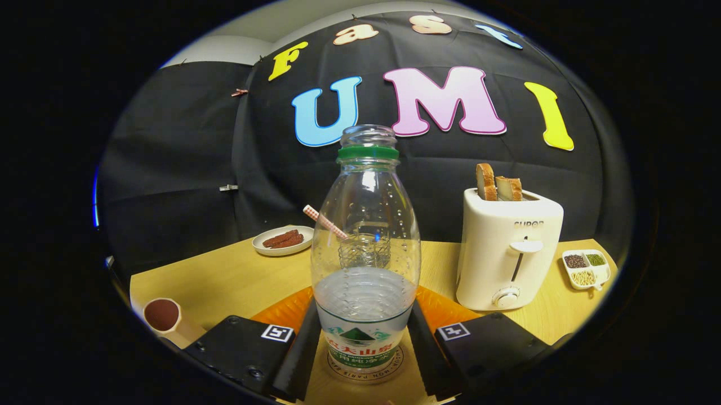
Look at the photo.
Prompt: Taking the spot at x=384, y=238 as the reference, how far behind it is the worktop at x=237, y=275 in depth?
Response: around 230 mm

Prompt: What's the camera depth reading for the toaster at x=507, y=248?
Response: around 135 mm

Prompt: How far is it from the spot at x=487, y=255 over to the worktop at x=237, y=275?
Response: around 457 mm

Prompt: Find the depth of the spot at x=297, y=305.
Response: around 101 mm

Prompt: If I'm looking through this camera, how far away is the spot at x=230, y=201?
Response: around 833 mm

Prompt: camera to the spot at x=497, y=157 distance pls
Response: around 378 mm

Prompt: How far back from the lens is the spot at x=434, y=283?
Response: around 261 mm

